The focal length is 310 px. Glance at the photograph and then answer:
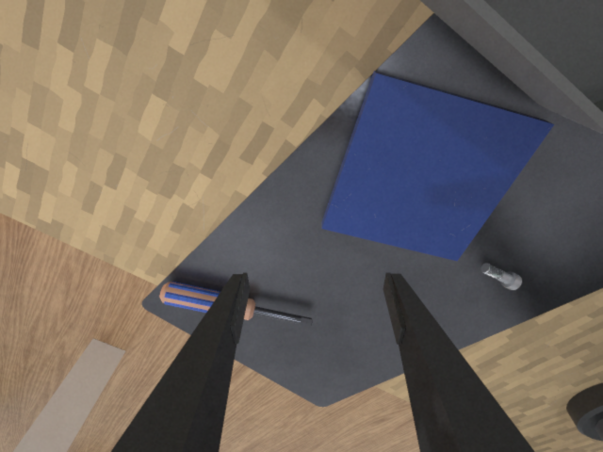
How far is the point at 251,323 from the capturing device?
11.52 inches

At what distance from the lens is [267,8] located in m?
0.155

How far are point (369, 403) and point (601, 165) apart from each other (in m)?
1.885

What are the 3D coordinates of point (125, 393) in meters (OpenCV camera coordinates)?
(-1.043, 0.993, 1.866)

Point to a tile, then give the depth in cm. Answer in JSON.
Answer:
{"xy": [428, 167], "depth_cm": 18.6}

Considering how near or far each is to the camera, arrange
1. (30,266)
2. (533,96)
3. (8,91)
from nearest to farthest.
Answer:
1. (533,96)
2. (8,91)
3. (30,266)

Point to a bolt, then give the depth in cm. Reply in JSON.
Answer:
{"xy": [505, 277], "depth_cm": 22.9}

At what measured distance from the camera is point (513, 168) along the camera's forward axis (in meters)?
0.183

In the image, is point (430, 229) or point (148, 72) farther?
point (430, 229)

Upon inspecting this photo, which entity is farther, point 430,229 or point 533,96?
point 430,229

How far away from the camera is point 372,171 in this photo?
0.190 m

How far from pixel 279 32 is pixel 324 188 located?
0.092 m

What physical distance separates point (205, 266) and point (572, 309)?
302mm

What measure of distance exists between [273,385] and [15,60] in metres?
1.813

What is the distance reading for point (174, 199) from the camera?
22.1 centimetres

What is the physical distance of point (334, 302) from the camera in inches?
10.61

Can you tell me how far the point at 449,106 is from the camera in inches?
6.54

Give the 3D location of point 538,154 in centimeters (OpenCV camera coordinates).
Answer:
(14.1, -4.2, 18.7)

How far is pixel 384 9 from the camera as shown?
0.500 ft

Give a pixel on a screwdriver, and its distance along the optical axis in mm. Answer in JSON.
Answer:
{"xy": [206, 298], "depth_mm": 257}
